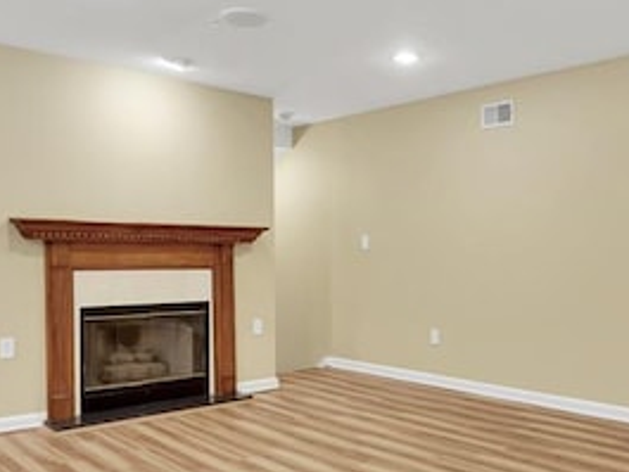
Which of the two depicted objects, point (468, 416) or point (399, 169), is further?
point (399, 169)

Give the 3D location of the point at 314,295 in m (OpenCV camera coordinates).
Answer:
(0.03, 0.64, 6.92)

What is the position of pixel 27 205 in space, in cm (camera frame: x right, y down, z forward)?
(-190, -19, 460)

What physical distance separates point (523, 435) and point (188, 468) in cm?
206

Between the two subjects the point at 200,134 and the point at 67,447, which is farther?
the point at 200,134

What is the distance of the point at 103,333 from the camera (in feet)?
16.0

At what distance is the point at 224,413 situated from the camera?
479cm

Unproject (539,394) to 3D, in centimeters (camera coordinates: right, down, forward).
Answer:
(175, 123, 485)

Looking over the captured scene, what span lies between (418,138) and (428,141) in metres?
0.11

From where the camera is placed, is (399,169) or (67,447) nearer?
(67,447)

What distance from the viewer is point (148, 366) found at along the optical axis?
5119 millimetres

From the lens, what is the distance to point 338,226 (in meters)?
6.76

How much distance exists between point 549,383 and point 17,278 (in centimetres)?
385

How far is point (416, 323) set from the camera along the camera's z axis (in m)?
5.88

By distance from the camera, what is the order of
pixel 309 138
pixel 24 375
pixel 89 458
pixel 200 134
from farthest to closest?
pixel 309 138, pixel 200 134, pixel 24 375, pixel 89 458

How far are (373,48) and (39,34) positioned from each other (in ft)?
6.94

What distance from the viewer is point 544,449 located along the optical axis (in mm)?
3695

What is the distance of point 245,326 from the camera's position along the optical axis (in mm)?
5572

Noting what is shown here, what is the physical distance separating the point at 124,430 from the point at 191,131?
92.4 inches

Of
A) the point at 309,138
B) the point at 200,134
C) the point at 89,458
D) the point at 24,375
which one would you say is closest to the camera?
the point at 89,458

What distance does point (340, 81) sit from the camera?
537 cm

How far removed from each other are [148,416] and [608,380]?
330 cm

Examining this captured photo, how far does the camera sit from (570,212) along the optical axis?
4.75 metres
